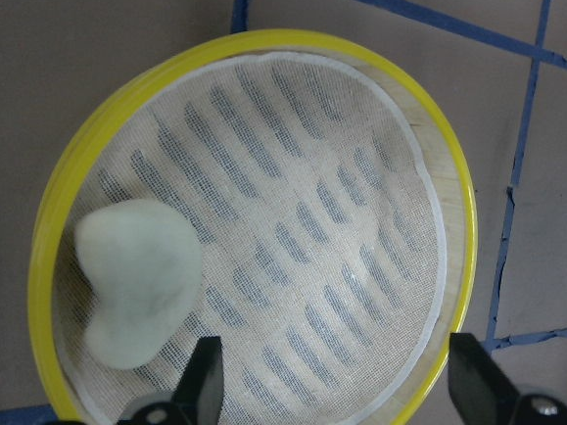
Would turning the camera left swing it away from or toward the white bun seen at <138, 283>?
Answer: toward
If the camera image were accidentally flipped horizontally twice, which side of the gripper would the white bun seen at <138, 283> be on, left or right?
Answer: left
